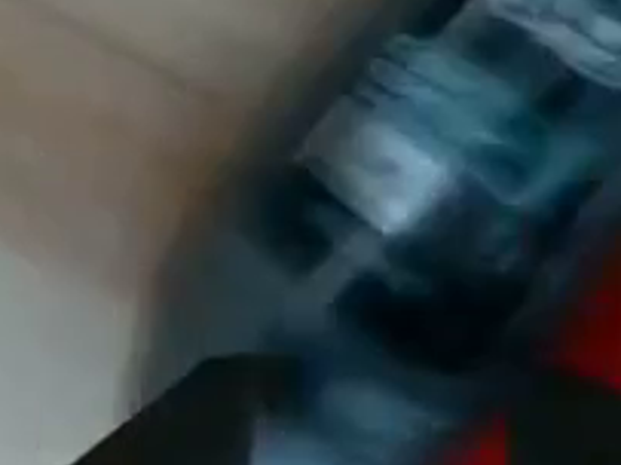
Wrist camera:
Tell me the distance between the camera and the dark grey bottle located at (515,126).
roughly 100 mm
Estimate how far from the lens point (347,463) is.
roughly 115 mm
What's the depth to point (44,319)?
roughly 151 mm
